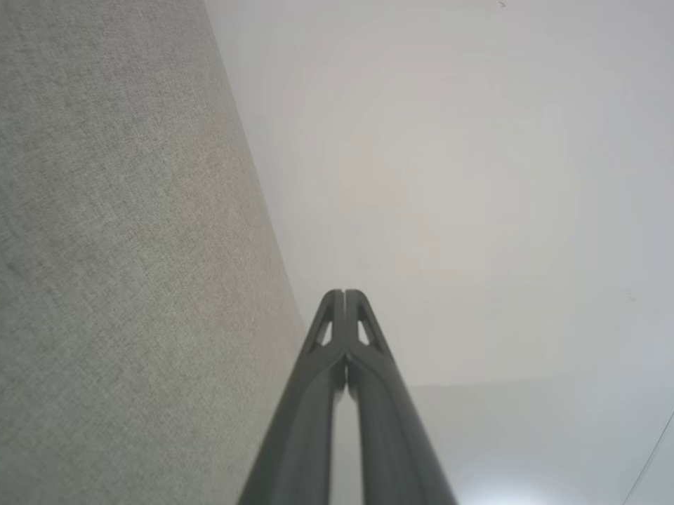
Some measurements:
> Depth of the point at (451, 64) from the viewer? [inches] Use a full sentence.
From where the picture was taken, the point at (451, 64) is about 18.8 in away.
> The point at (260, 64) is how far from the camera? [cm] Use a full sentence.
The point at (260, 64) has a depth from the camera of 51.2 cm.
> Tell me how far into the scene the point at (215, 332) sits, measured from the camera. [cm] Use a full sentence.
The point at (215, 332) sits 26.1 cm from the camera.
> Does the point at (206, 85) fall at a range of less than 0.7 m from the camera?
yes
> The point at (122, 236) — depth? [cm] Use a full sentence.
From the viewpoint of this photo, the point at (122, 236) is 18.6 cm away.
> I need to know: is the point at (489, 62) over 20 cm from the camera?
yes
